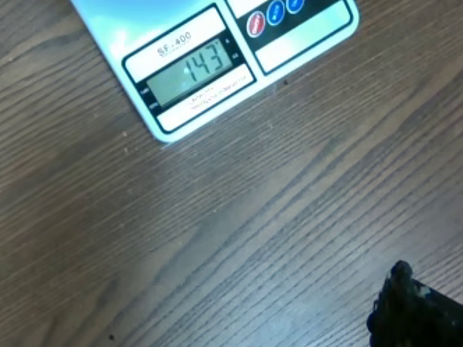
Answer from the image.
- the white scale at pixel <204, 36> above/below tool axis (wrist cam) (centimetres): up 0.4
- the white scale at pixel <204, 36> left-right relation to gripper: right
- the display at pixel <201, 66> L/R: right
- the display at pixel <201, 66> range from camera (centimetres): 28.5
